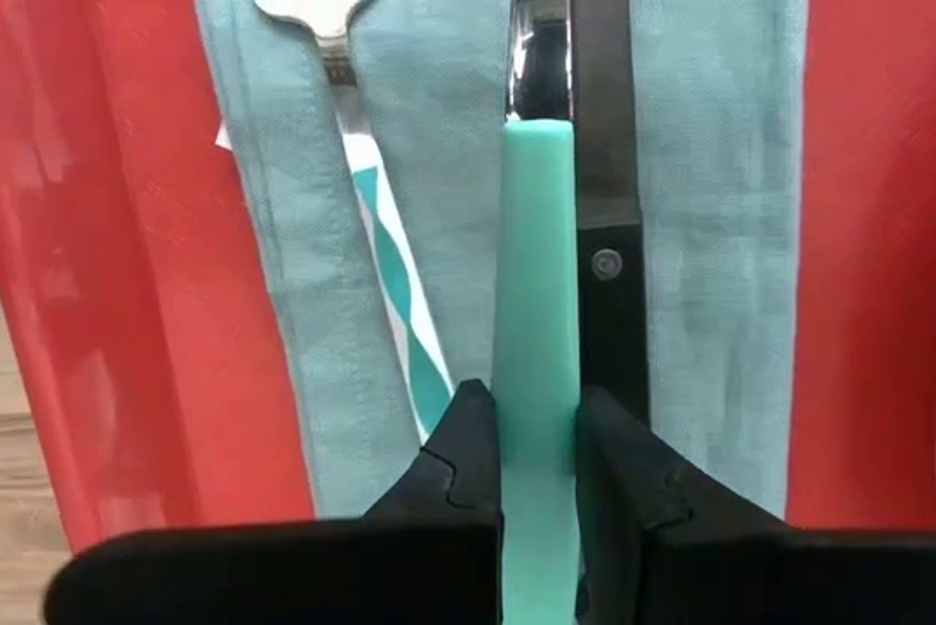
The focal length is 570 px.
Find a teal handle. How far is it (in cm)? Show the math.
Location: (536, 349)
Edge pixels: (493, 373), (578, 373)
Size in the image = 578 - 493 = 85 px
Physical size ~ 1.4 cm
Depth = focal length * physical size / size in the image = 570 * 1.4 / 85 = 9.4 cm
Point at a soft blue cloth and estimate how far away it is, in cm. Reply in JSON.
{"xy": [717, 49], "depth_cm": 12.0}
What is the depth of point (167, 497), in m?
0.148
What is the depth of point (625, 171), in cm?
12.0
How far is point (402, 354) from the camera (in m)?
0.137
